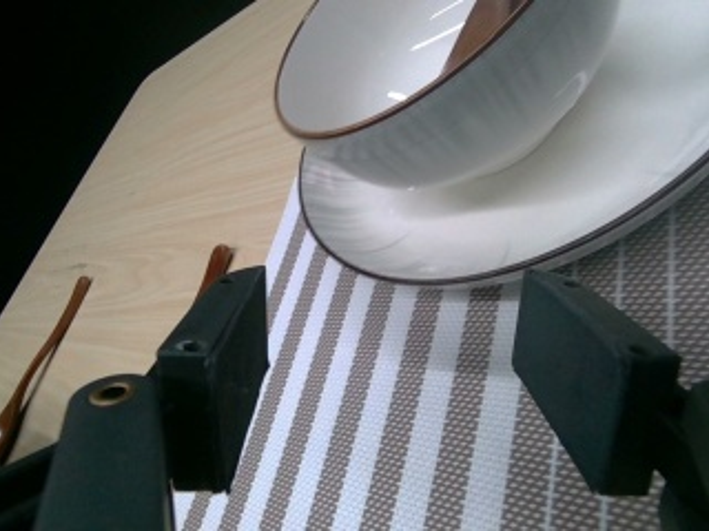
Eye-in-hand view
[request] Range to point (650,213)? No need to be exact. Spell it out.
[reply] Twelve centimetres.
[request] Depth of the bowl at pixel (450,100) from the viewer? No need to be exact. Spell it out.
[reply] Twelve centimetres.
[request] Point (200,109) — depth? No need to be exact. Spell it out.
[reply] Forty-seven centimetres.
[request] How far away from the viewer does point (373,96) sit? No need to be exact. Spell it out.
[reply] Nineteen centimetres.
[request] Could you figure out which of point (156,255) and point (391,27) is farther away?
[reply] Point (156,255).
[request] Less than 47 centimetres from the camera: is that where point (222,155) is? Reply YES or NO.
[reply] YES.
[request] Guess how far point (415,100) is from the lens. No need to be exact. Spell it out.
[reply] Twelve centimetres.
